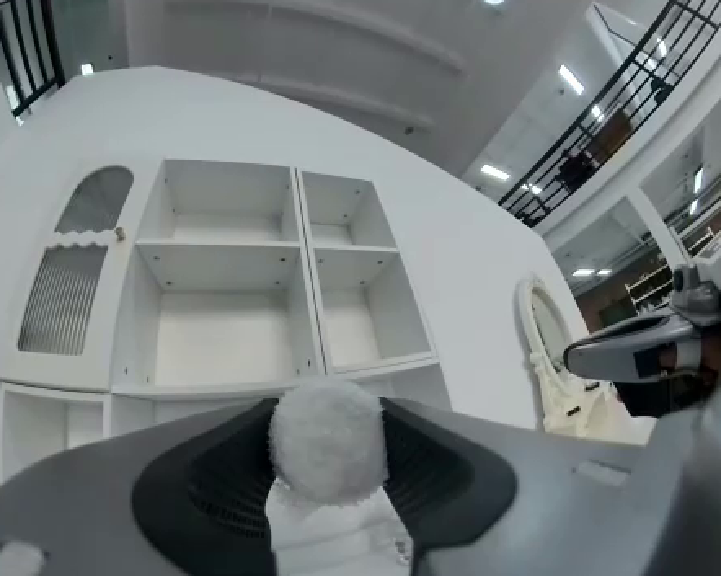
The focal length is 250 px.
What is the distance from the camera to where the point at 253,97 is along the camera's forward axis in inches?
49.21

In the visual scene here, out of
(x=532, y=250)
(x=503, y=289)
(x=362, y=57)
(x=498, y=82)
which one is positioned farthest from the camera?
(x=498, y=82)

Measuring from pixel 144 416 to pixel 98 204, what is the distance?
513 millimetres

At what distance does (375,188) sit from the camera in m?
0.786

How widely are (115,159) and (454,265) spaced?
4.432 feet

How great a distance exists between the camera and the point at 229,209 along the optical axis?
0.750 m

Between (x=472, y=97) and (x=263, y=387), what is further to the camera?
(x=472, y=97)

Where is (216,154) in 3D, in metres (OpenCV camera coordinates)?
(-0.617, -0.597, 0.885)

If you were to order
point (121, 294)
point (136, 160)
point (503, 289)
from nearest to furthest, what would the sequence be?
point (121, 294) < point (136, 160) < point (503, 289)

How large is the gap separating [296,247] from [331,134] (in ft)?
3.629

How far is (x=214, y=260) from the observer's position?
0.518 metres

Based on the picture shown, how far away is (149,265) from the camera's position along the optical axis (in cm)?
45.9

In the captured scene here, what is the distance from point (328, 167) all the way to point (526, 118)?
17.597 feet

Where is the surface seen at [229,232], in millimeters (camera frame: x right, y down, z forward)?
(-440, -191, 747)

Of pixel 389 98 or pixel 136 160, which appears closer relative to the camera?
pixel 136 160

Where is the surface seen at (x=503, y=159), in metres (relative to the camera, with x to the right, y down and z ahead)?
(3.298, -2.864, 4.947)

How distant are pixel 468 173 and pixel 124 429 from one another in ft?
20.916

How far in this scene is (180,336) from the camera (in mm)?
549

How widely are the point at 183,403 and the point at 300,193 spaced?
645mm

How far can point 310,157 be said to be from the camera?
1.111 m

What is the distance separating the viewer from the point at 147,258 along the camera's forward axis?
0.437 metres

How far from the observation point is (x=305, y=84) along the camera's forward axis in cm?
328.3

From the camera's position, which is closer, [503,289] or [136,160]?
[136,160]
